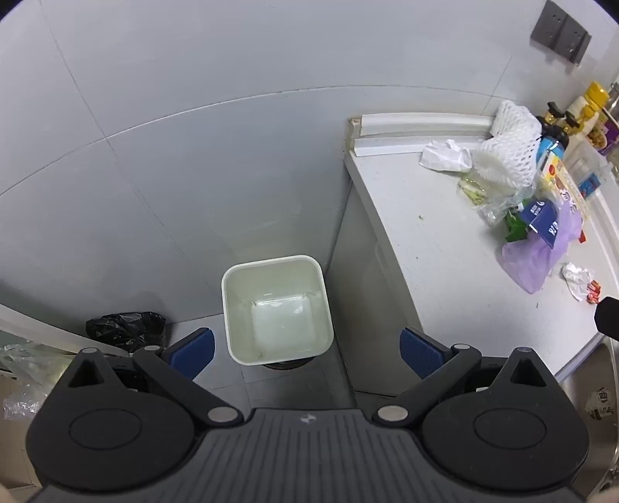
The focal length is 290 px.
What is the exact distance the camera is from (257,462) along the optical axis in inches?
1.73

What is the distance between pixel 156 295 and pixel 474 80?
2.904 ft

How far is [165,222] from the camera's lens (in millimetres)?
451

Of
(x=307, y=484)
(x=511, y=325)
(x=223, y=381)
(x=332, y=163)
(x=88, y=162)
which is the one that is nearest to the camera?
(x=307, y=484)

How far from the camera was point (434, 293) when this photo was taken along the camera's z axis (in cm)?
34.2

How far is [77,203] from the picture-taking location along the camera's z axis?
0.32 m

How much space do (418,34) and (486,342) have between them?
16.08 inches

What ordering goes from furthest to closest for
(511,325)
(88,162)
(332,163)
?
(332,163) → (511,325) → (88,162)

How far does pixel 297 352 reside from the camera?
697 millimetres

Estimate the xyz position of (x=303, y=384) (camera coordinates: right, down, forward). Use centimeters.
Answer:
(-2.1, 45.4, 96.6)

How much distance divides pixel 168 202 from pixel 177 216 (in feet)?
0.14

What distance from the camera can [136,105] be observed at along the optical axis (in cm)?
23.9

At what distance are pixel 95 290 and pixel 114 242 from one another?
243 mm

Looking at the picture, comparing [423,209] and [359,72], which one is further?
[423,209]

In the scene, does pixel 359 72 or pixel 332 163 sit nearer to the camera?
pixel 359 72

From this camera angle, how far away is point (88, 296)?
1.904 ft

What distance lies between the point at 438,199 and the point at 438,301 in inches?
6.31

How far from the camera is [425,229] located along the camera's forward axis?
0.38 m

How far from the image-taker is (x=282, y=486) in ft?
0.13

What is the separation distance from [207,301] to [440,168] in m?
0.78

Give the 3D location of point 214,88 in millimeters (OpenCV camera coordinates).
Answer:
(-105, -190, 263)

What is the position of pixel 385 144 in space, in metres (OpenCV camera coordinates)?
(0.121, -0.182, 0.414)

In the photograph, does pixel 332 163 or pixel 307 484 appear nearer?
pixel 307 484
